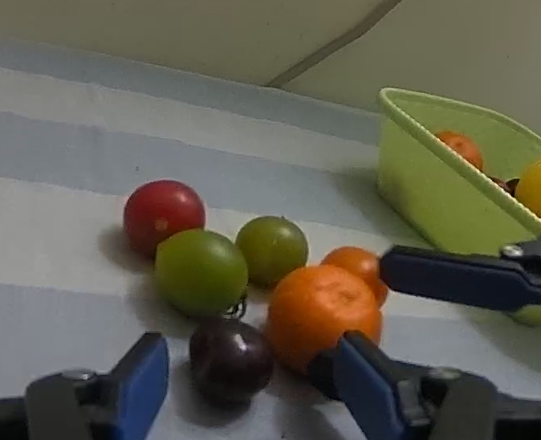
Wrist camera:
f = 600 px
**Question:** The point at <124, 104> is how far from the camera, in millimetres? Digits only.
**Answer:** 329

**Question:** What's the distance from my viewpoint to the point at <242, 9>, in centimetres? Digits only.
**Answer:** 42.0

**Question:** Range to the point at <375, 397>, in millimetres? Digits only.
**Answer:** 124

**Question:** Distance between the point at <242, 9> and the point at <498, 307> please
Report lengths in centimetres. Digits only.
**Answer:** 30.8

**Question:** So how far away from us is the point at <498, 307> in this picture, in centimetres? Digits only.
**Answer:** 19.2

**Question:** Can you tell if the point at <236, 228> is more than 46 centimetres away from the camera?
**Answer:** No.

